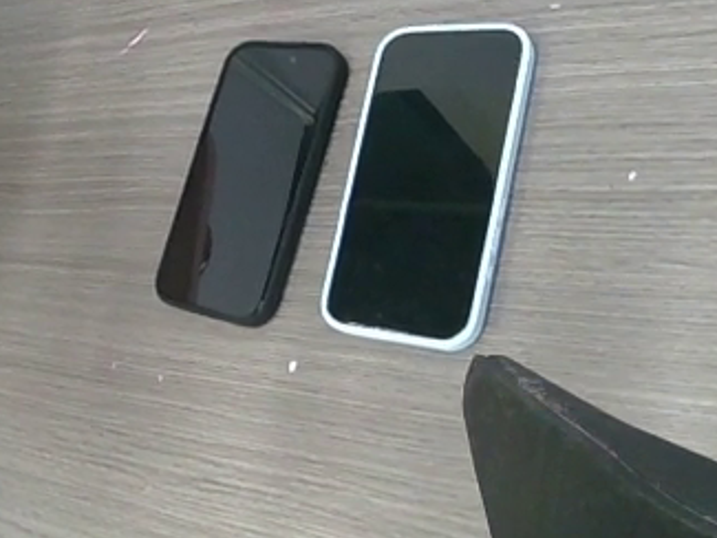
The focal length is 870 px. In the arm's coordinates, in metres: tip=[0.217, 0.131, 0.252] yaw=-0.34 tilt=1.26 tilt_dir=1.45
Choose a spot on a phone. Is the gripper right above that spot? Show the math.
Phone: at (411, 274)
Going straight down, the gripper lands at: (565, 475)
Offset right in the image ≈ -0.054 m
Offset up in the image ≈ 0.089 m
Image right, in the arm's axes = (cos(yaw), sin(yaw)) = (cos(-0.34), sin(-0.34)) = (0.943, -0.333)
Image up, in the arm's axes = (-sin(yaw), cos(yaw)) = (0.333, 0.943)
Move = offset right · image right + offset up · image up = -0.054 · (0.943, -0.333) + 0.089 · (0.333, 0.943) = (-0.021, 0.102) m
Goal = tip + move = (0.217, 0.131) + (-0.021, 0.102) = (0.196, 0.233) m
Length of the move = √((-0.021)² + 0.102²) = 0.104 m
Lined up (within 0.02 m)? 0.104 ≥ 0.02, so no
